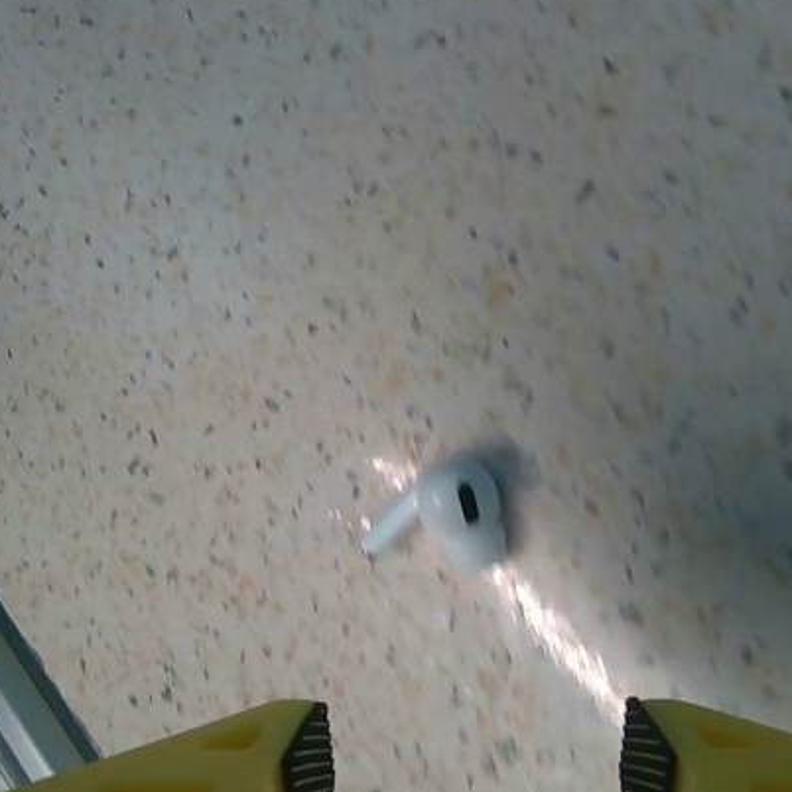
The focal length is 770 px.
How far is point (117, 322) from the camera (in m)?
0.195
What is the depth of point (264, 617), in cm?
17.7
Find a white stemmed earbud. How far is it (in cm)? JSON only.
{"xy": [454, 497], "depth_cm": 13.8}
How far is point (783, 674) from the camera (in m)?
0.128
